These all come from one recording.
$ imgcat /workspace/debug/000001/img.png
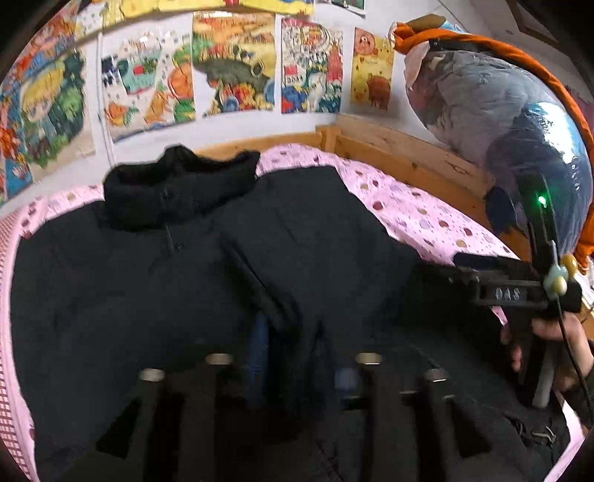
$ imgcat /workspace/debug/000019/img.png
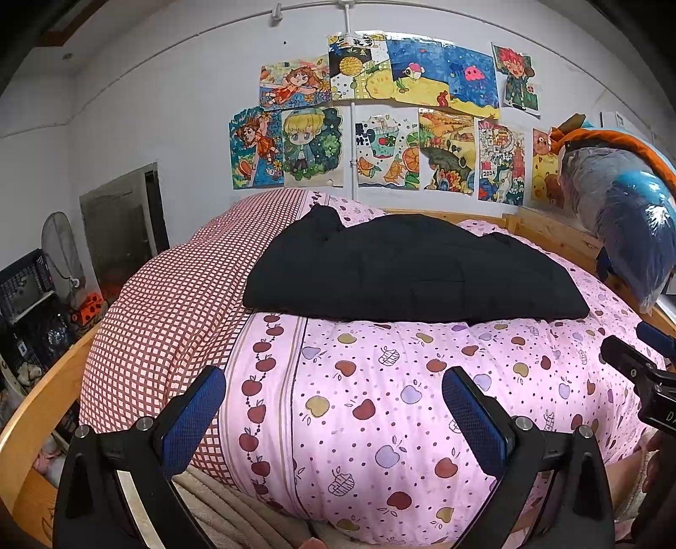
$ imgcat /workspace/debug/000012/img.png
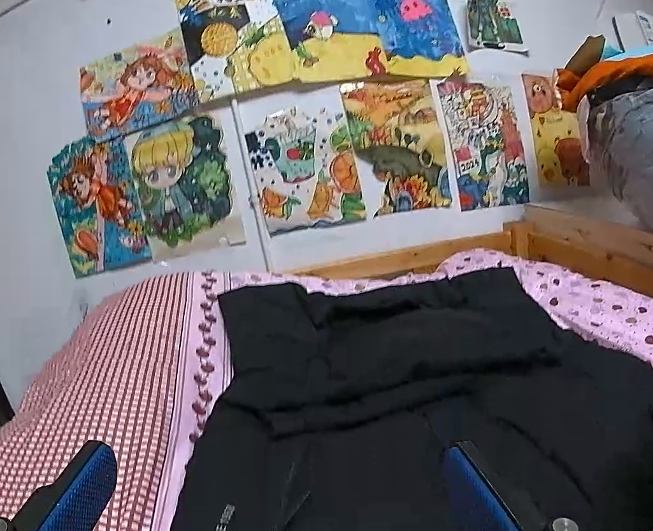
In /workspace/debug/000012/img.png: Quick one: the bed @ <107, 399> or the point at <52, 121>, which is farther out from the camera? The point at <52, 121>.
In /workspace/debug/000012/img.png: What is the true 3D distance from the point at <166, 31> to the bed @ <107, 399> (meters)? 0.943 m.
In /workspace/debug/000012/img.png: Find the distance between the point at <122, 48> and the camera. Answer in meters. 0.845 m.
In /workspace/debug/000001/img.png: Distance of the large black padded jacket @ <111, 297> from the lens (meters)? 0.173 m.
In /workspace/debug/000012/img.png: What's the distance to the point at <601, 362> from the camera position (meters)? 0.379 m.
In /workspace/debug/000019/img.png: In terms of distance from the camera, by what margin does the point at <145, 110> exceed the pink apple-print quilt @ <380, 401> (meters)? 0.664 m.
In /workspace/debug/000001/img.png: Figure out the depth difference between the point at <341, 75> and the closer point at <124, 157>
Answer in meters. 0.168 m.
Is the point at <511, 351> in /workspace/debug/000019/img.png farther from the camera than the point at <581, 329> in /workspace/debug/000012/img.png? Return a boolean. False
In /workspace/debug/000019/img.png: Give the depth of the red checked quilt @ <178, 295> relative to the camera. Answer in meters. 0.310 m.
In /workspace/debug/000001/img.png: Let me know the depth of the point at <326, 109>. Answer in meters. 0.716 m.
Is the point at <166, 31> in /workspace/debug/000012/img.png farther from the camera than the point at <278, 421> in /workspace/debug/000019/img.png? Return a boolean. True
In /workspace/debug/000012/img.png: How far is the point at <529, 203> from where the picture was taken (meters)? 1.064 m.
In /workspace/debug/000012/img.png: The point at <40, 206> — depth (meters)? 0.888 m.
